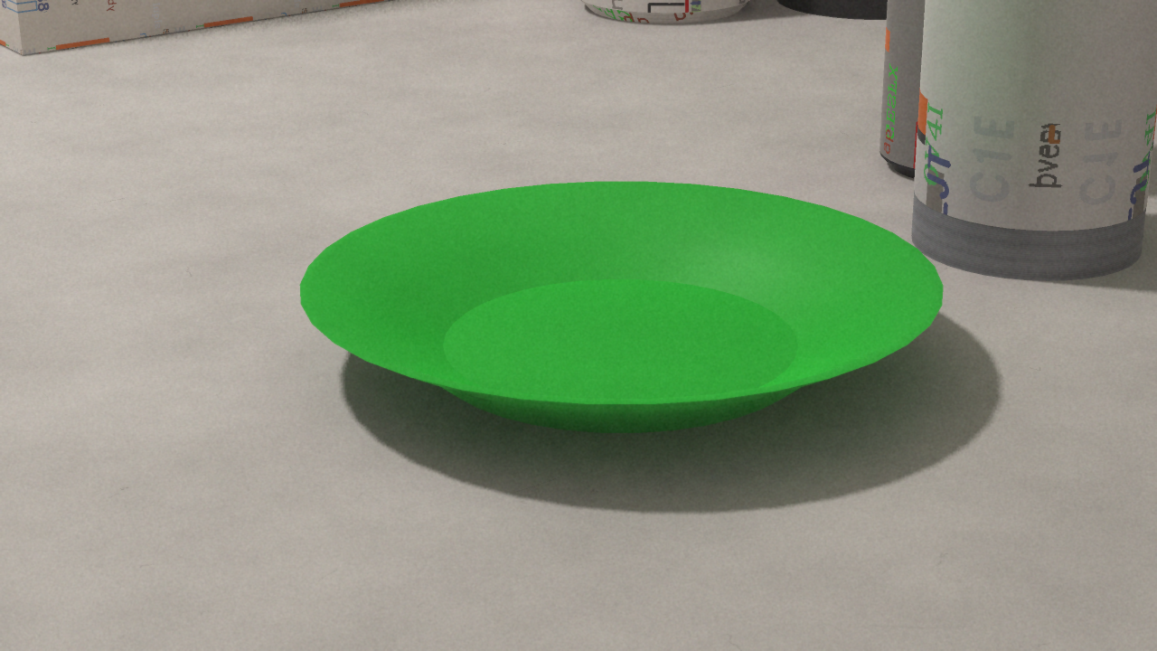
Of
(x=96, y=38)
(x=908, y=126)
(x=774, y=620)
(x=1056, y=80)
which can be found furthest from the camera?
(x=96, y=38)

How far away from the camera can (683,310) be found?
1.665ft

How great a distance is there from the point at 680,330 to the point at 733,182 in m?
0.145

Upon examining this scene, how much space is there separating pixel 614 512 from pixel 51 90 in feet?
1.387

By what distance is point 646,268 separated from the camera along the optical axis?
20.98 inches

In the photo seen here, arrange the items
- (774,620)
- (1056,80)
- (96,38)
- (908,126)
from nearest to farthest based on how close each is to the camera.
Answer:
(774,620)
(1056,80)
(908,126)
(96,38)

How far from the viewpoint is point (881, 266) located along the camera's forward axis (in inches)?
19.62

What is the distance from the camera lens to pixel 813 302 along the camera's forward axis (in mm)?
501

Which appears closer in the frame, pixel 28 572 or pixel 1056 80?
pixel 28 572

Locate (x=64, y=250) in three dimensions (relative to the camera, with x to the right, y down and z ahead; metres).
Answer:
(-0.154, -0.022, 0.568)

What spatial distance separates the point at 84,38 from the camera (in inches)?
32.06

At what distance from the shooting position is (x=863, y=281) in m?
0.497

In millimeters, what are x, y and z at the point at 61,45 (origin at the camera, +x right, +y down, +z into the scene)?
(-220, -119, 809)

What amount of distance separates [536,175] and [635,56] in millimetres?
173

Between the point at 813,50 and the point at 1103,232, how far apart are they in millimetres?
284

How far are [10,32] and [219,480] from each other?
17.52 inches

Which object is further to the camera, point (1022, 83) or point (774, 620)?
point (1022, 83)

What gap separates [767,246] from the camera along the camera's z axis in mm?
528

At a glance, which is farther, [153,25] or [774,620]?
[153,25]

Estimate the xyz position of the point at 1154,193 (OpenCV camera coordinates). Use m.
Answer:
(0.186, -0.042, 0.613)

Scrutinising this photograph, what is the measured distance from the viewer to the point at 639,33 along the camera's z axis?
0.834 m

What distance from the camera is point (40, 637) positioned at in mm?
361

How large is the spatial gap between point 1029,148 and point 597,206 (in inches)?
4.81
